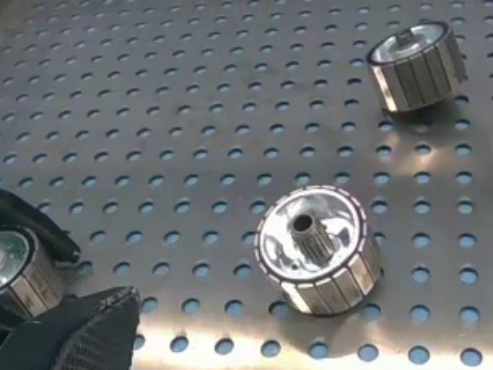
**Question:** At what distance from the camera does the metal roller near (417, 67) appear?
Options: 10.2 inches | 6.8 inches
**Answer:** 10.2 inches

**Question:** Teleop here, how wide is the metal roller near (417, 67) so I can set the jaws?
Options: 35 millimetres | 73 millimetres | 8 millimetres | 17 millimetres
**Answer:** 35 millimetres

